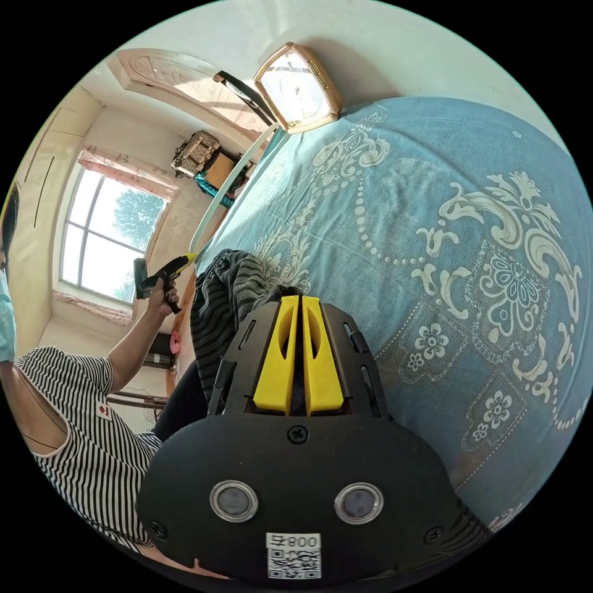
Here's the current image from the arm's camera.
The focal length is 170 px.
- Tell me the distance from the viewpoint to the point at (369,198).
- 254 mm
- Please estimate how far the point at (359,165) lies from the point at (329,187).
- 84 mm
- What depth would a depth sensor at the camera report for the point at (425,422)?
- 126 mm
- Compute the depth of the point at (198,332) in camera coordinates.
- 442 mm
- Depth of the point at (178,214) from the viewer?
- 2327 mm
- Depth of the point at (329,187) from the viewer?
- 333 mm
- Give the 3D distance separating the point at (425,422) and the point at (369,198).
- 335 mm
